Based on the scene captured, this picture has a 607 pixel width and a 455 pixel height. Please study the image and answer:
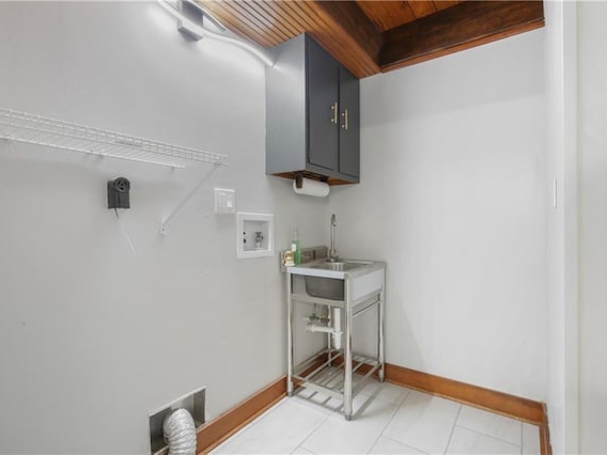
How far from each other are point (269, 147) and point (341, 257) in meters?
1.05

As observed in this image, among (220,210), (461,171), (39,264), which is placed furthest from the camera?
(461,171)

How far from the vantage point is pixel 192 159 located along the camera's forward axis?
1284 mm

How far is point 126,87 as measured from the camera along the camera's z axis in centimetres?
117

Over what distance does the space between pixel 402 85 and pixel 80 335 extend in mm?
2269

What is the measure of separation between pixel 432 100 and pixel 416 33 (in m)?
0.46

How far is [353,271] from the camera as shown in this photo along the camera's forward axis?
5.51 ft

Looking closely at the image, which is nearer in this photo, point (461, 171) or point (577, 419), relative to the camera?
point (577, 419)

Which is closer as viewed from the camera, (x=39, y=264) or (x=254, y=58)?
(x=39, y=264)

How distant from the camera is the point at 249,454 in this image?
1399 mm

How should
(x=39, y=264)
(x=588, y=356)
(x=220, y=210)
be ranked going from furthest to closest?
(x=220, y=210), (x=39, y=264), (x=588, y=356)

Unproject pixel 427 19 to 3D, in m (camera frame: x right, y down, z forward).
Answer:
(0.83, -1.38, 1.86)

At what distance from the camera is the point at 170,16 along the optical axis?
132 cm

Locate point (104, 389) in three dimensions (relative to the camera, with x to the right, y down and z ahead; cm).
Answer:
(-76, 62, 112)

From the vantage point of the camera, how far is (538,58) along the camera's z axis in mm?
1564

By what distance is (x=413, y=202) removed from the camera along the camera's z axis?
1976 millimetres

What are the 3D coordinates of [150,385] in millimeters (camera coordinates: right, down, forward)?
(-658, 680, 1251)

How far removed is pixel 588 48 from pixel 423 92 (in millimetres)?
1377

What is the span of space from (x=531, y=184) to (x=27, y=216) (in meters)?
2.29

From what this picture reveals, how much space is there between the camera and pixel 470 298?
5.83ft

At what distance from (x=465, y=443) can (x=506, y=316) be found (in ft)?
2.42

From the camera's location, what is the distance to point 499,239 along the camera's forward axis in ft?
5.52

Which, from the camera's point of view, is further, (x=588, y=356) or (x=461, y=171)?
(x=461, y=171)
